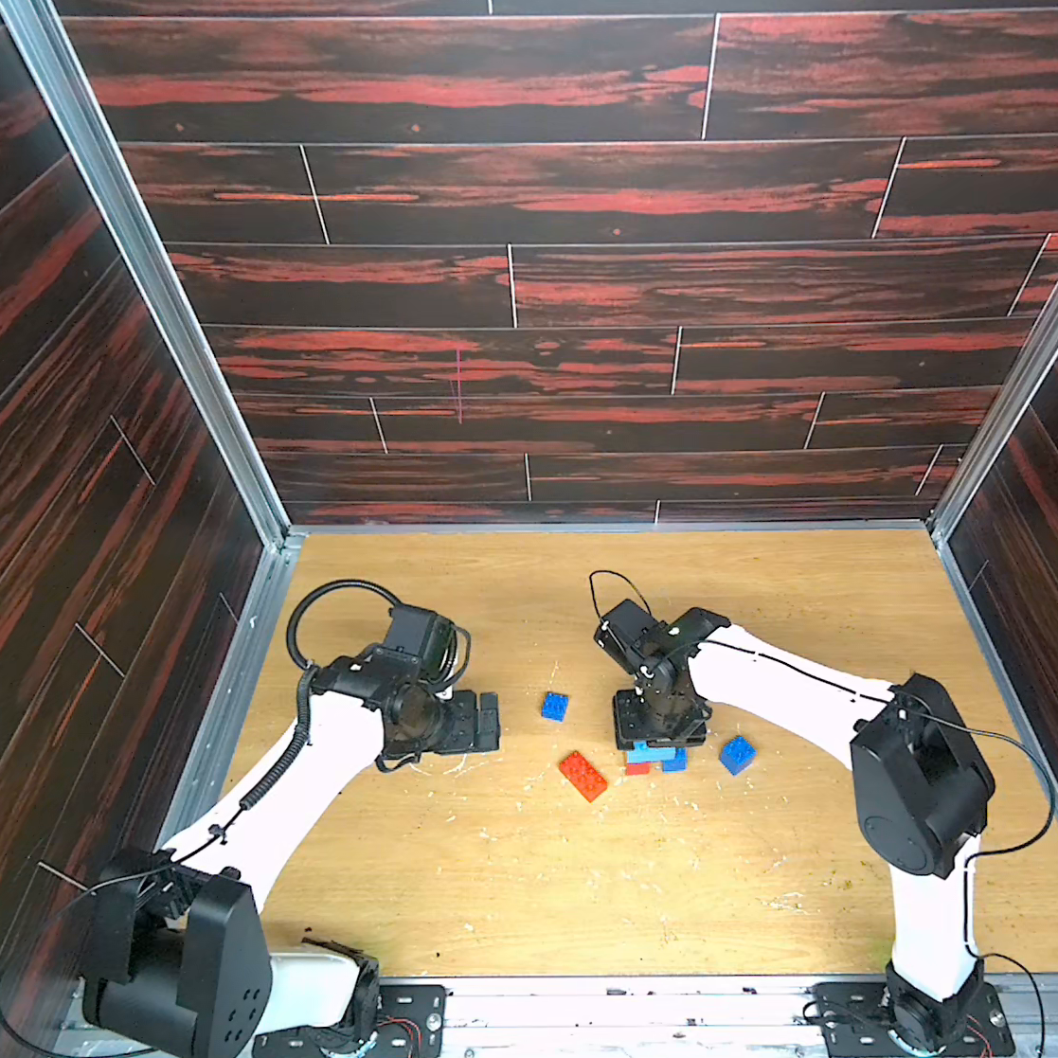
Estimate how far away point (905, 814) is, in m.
0.50
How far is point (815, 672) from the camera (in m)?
0.58
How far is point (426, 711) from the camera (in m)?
0.69
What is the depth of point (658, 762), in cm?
93.9
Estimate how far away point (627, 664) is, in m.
0.76
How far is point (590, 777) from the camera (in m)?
0.92
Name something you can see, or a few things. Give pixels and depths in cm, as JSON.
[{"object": "blue lego brick", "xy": [736, 756], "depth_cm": 91.7}, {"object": "small blue lego brick", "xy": [553, 707], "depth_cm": 98.0}, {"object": "red long lego brick", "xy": [580, 772], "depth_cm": 92.2}]
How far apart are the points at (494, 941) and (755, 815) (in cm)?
36.3
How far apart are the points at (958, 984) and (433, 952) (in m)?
0.54
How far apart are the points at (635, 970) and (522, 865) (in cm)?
17.8
